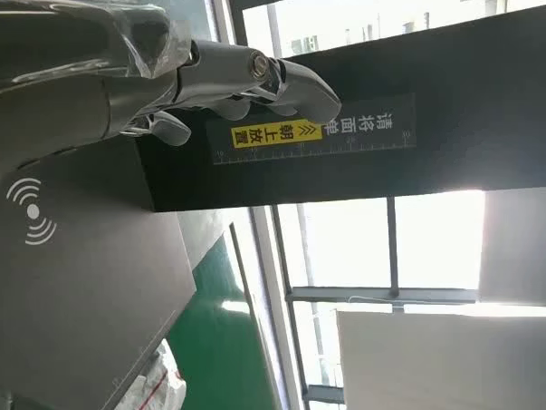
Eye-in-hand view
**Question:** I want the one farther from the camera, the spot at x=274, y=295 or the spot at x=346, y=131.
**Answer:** the spot at x=274, y=295

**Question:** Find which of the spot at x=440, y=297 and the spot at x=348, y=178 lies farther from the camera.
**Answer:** the spot at x=440, y=297

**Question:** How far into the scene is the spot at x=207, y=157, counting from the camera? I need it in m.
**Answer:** 0.438 m

